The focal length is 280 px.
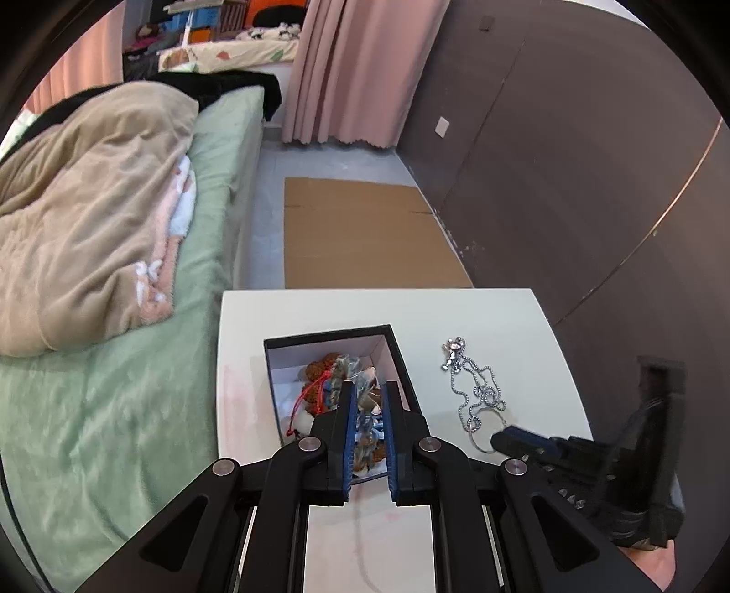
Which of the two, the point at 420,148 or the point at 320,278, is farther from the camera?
the point at 420,148

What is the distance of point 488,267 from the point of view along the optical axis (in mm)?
944

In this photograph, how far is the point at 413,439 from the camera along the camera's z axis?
0.274ft

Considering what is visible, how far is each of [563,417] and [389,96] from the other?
1.571m

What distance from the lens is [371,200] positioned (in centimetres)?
118.6

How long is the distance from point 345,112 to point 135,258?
143.9 cm

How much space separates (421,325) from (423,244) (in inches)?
33.72

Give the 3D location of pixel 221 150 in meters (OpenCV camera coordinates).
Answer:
(-0.307, -0.350, 0.454)

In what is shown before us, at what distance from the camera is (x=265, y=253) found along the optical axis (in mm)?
890

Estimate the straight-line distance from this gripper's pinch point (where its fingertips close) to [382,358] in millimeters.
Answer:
108

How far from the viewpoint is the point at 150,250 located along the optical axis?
253 mm

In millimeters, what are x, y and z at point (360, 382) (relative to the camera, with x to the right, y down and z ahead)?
(-6, 53, 226)

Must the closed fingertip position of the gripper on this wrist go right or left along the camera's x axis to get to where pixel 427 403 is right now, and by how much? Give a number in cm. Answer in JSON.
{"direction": "right", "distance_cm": 5.9}

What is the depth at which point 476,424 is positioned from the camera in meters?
0.264

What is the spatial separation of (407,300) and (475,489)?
27.9 centimetres

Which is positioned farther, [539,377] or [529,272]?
[529,272]

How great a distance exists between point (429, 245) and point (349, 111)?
891mm

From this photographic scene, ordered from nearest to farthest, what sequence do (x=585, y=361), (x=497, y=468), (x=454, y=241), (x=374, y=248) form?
(x=497, y=468), (x=585, y=361), (x=374, y=248), (x=454, y=241)

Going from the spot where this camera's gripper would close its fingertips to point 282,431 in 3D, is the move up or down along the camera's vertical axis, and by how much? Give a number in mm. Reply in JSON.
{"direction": "down", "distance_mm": 49}

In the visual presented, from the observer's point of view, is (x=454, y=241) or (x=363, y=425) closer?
(x=363, y=425)

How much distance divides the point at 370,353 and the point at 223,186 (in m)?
0.387

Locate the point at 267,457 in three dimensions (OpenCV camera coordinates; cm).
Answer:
(-8.3, 11.7, 20.2)

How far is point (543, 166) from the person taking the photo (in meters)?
0.634

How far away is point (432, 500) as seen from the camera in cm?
6.5

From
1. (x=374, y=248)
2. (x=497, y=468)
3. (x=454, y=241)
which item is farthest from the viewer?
(x=454, y=241)

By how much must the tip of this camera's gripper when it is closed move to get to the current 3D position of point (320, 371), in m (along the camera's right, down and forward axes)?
(-0.038, 0.010, 0.096)

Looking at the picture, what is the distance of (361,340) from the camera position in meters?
0.232
